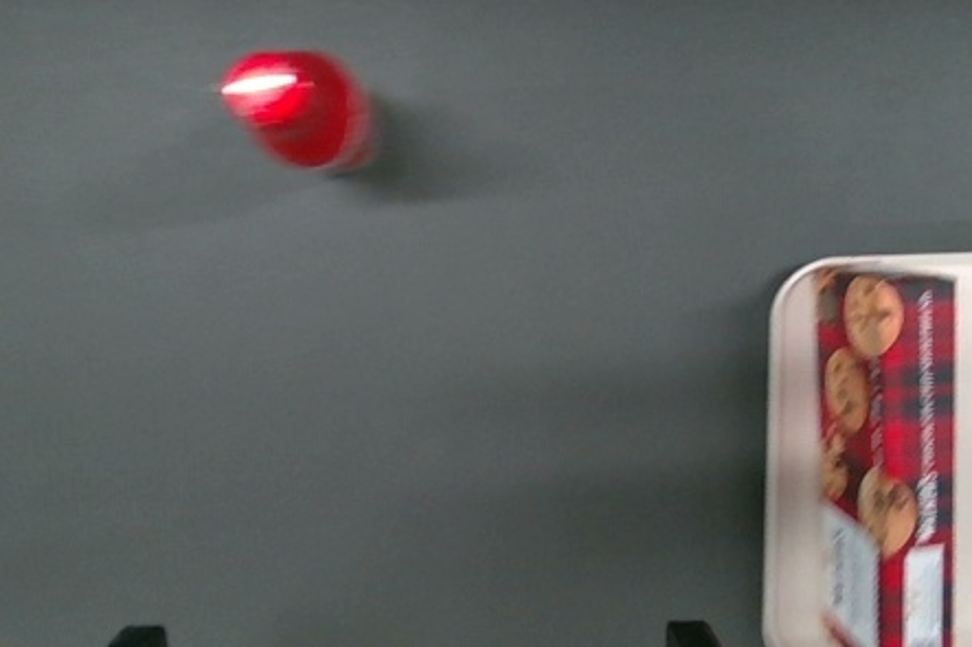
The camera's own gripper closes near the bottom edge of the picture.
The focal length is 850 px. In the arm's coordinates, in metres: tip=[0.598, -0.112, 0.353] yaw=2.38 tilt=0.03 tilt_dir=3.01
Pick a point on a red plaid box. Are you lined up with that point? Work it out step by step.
Red plaid box: pixel (885, 321)
Where the gripper would land: (437, 355)
Error right in the picture: about 0.220 m
Error up in the picture: about 0.029 m
Picture right, in the arm's axes = (cos(yaw), sin(yaw)) = (cos(2.38), sin(2.38)) = (-0.724, 0.690)
Picture up, in the arm's axes = (-sin(yaw), cos(yaw)) = (-0.690, -0.724)
Move = error right * picture right + error up * picture up = 0.220 * (-0.724, 0.690) + 0.029 * (-0.690, -0.724) = (-0.179, 0.131) m
New position = tip + move = (0.598, -0.112) + (-0.179, 0.131) = (0.419, 0.019) m
Distance to move = sqrt((-0.179)^2 + 0.131^2) = 0.222 m
Lined up (within 0.02 m)? 0.222 >= 0.02, so no
